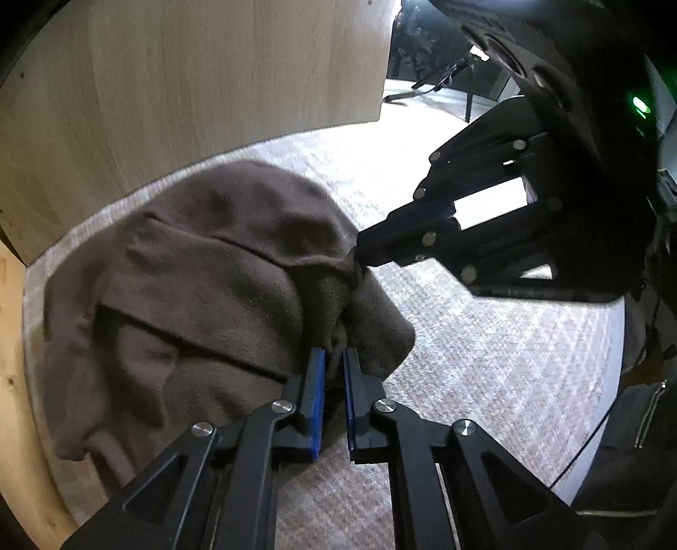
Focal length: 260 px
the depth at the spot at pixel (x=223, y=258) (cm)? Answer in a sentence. Seen from the camera, the spot at pixel (x=223, y=258) lies at a depth of 15.2 cm.
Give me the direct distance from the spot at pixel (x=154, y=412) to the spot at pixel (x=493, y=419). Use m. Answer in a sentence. The vector from the spot at pixel (x=154, y=412) to the spot at pixel (x=493, y=419) has a length of 0.258 m.
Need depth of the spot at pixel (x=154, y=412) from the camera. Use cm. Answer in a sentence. The estimated depth of the spot at pixel (x=154, y=412) from the camera is 10.8 cm.
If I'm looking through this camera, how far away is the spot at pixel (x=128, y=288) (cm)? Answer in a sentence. The spot at pixel (x=128, y=288) appears at a camera distance of 13.3 cm.
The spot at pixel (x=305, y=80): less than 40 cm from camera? yep
